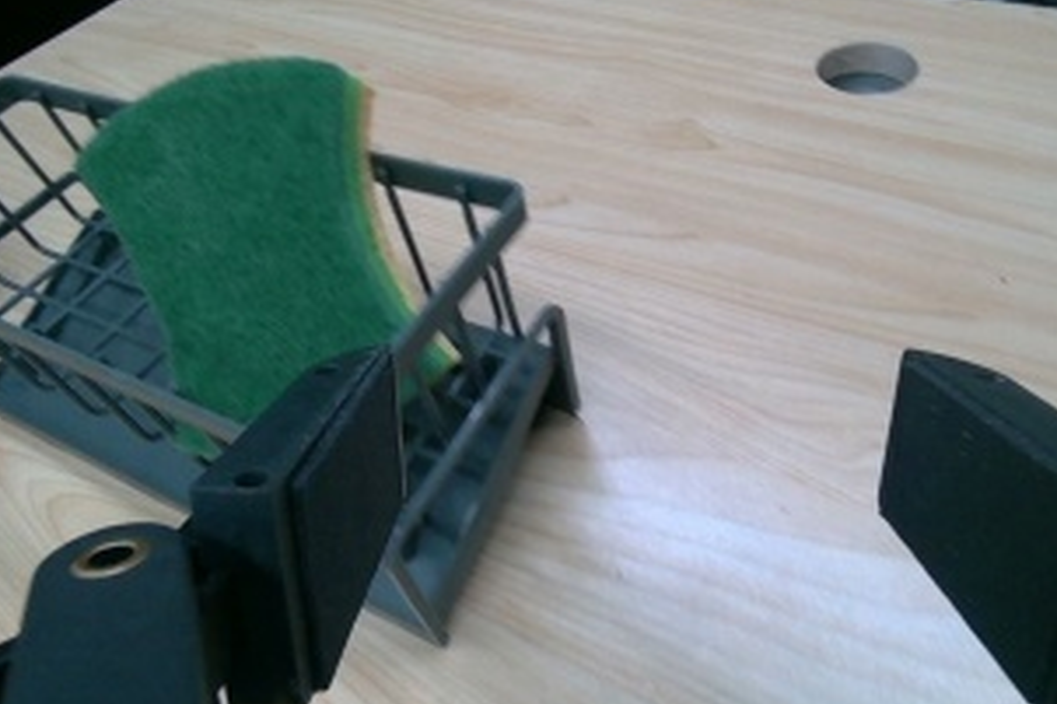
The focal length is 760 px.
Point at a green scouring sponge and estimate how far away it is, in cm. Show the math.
Position in the image: (222, 169)
Edge pixels: (140, 282), (369, 177)
Size in the image = sqrt((369 - 140)^2 + (282 - 177)^2) = 252 px
Physical size ≈ 6.6 cm
Distance = focal length * physical size / size in the image = 760 * 6.6 / 252 = 19.9 cm
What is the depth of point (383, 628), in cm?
23.6
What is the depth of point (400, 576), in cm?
19.9
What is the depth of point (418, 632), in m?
0.23
